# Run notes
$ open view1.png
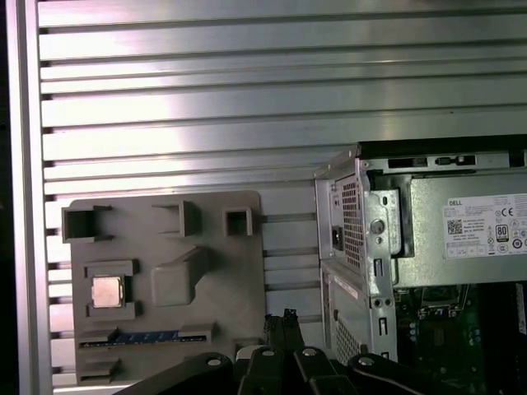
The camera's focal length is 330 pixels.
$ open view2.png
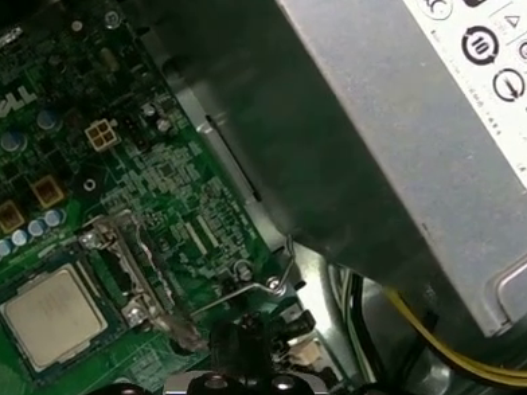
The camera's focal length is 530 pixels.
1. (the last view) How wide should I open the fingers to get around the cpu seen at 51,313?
0.034 metres.
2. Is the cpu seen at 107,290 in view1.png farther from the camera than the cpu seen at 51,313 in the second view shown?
Yep.
